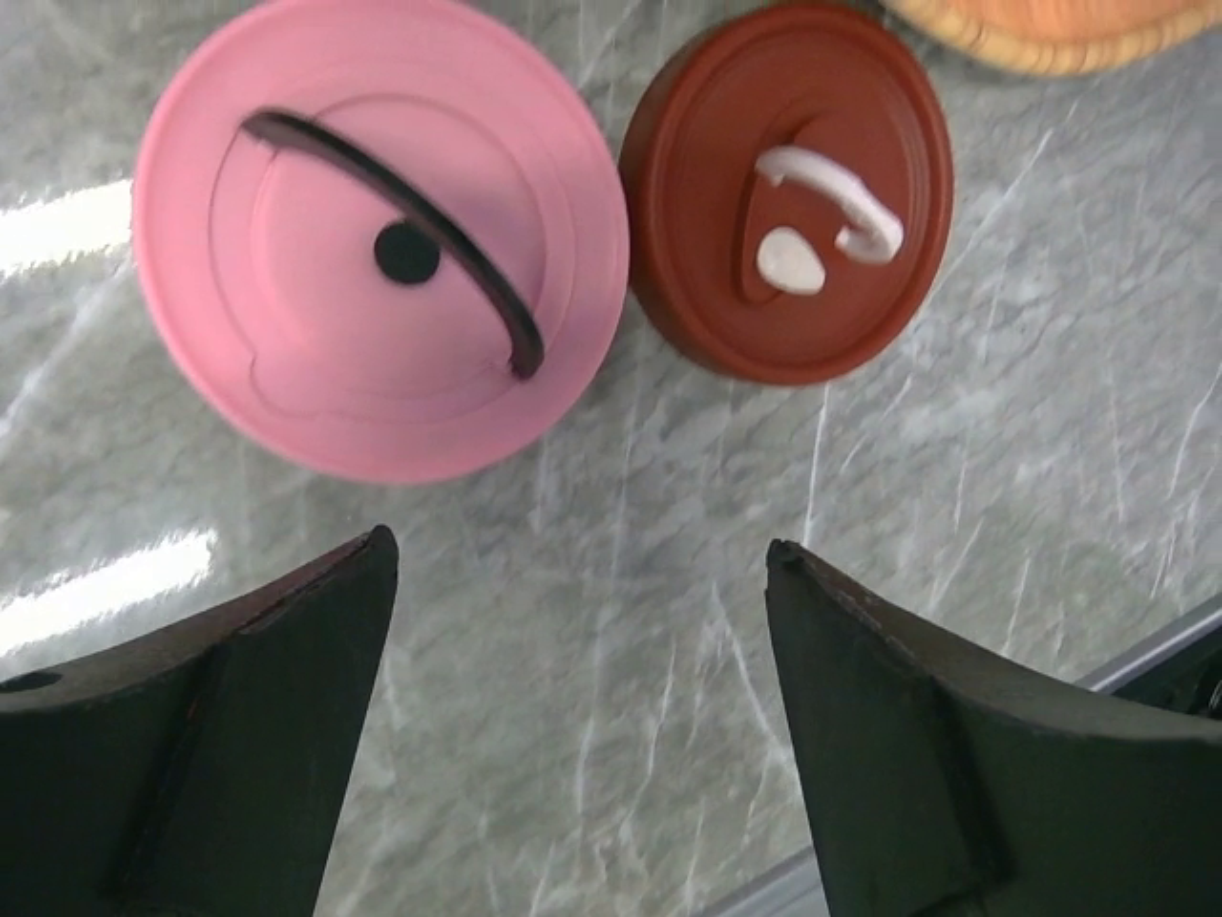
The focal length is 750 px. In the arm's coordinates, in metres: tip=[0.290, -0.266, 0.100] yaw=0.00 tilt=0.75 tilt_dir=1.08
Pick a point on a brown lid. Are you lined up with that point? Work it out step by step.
Brown lid: pixel (789, 191)
Going straight down, the gripper lands at: (489, 471)
Gap right in the picture ≈ 0.093 m
Gap up in the picture ≈ 0.079 m
Picture right, in the arm's axes = (cos(yaw), sin(yaw)) = (cos(0.00), sin(0.00)) = (1.000, 0.000)
Picture up, in the arm's axes = (-sin(yaw), cos(yaw)) = (0.000, 1.000)
Move = gap right × picture right + gap up × picture up = 0.093 × (1.000, 0.000) + 0.079 × (0.000, 1.000) = (0.093, 0.079) m
Goal = tip + move = (0.290, -0.266) + (0.093, 0.079) = (0.383, -0.187) m
Distance to move = √(0.093² + 0.079²) = 0.122 m
Lined up (within 0.02 m)? 0.122 ≥ 0.02, so no
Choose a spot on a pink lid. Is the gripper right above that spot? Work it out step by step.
Pink lid: pixel (382, 232)
Going straight down, the gripper lands at: (489, 471)
Gap right in the picture ≈ -0.026 m
Gap up in the picture ≈ 0.064 m
Picture right, in the arm's axes = (cos(yaw), sin(yaw)) = (cos(0.00), sin(0.00)) = (1.000, 0.000)
Picture up, in the arm's axes = (-sin(yaw), cos(yaw)) = (0.000, 1.000)
Move = gap right × picture right + gap up × picture up = -0.026 × (1.000, 0.000) + 0.064 × (0.000, 1.000) = (-0.026, 0.064) m
Goal = tip + move = (0.290, -0.266) + (-0.026, 0.064) = (0.264, -0.202) m
Distance to move = √((-0.026)² + 0.064²) = 0.069 m
Lined up (within 0.02 m)? 0.069 ≥ 0.02, so no
